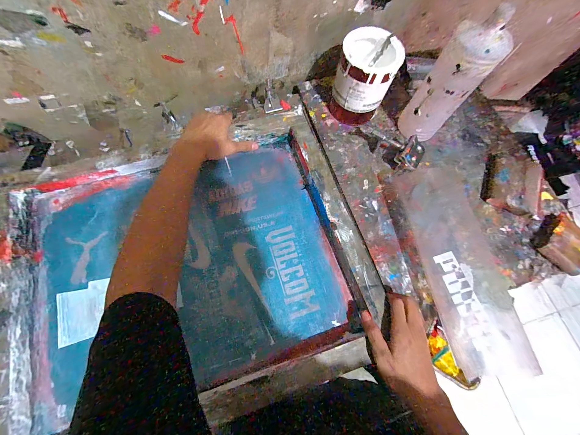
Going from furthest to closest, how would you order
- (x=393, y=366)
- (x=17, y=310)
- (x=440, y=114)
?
(x=440, y=114) > (x=17, y=310) > (x=393, y=366)

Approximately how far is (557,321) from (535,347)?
6.21 inches

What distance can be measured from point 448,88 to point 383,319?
1.295 feet

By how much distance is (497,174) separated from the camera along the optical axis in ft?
1.649

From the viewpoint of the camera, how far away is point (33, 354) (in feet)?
1.195

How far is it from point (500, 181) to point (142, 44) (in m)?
0.725

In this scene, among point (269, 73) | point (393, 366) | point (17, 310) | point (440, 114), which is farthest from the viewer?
point (269, 73)

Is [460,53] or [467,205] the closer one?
[460,53]

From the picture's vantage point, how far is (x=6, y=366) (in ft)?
1.099

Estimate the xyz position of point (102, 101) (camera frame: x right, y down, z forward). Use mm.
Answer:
(-385, -238, 502)

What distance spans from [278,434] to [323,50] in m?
0.688

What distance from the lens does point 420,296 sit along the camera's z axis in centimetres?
43.3

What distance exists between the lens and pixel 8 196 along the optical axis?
1.374ft

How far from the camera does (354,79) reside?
44.4cm

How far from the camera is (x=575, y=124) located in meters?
1.304

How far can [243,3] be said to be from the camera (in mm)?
415

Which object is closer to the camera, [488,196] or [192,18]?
[192,18]

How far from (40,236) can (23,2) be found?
1.148 feet

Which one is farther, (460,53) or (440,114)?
(440,114)

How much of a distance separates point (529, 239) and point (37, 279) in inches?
35.22

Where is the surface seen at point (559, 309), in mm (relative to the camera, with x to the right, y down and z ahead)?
(1213, 415, 1102)

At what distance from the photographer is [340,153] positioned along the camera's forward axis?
0.520m

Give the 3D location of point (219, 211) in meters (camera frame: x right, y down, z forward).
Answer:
(-0.133, -0.011, 0.458)
